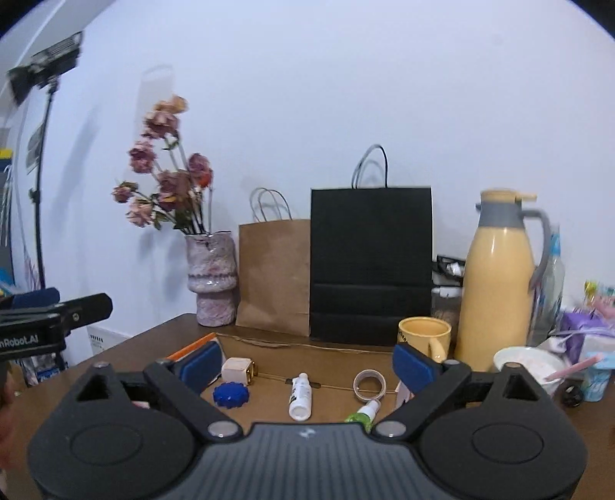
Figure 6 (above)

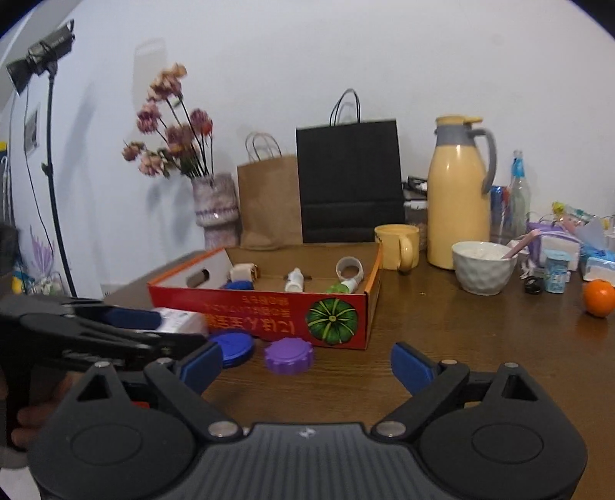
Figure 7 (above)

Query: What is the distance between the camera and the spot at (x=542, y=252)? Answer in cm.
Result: 40.5
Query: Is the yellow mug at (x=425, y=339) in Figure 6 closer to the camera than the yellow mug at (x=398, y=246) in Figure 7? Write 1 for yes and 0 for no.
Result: 1
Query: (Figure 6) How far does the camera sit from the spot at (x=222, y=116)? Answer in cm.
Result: 71.1
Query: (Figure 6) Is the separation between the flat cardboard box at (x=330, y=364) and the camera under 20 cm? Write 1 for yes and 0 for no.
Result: 0
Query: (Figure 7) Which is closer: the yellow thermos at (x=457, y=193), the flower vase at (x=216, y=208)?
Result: yellow thermos
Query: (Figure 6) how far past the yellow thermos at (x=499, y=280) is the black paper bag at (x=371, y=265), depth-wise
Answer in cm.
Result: 18.6
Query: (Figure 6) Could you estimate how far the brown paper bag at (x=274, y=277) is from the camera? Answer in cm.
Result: 67.3
